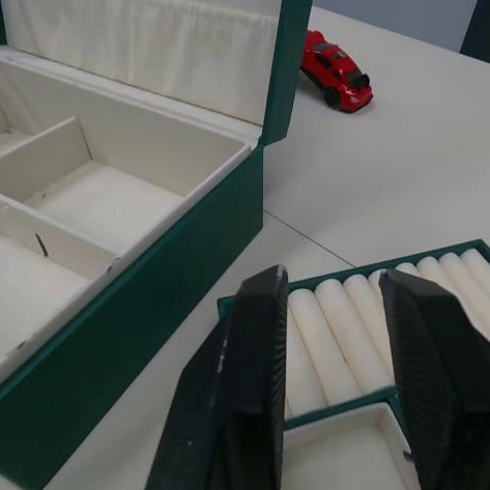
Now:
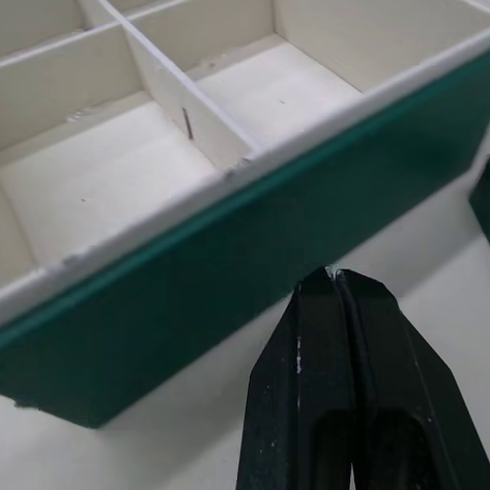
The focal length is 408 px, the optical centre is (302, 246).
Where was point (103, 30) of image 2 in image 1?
out of view
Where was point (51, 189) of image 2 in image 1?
out of view
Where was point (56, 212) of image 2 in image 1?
out of view
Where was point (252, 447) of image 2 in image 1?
on the gripper
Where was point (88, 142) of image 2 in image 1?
out of view
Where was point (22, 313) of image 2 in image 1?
on the gripper
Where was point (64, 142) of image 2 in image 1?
out of view
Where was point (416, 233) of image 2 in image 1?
[170, 356]
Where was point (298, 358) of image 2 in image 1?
on the gripper
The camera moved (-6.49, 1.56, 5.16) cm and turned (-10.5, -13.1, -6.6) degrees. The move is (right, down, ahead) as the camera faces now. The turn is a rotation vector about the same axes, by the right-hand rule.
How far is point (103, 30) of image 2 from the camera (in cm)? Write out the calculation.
In image 1: out of view, so can't triangulate
Depth ≈ 17.0 cm
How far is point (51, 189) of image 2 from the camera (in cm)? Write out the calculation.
In image 1: out of view, so can't triangulate
Depth ≈ 16.9 cm
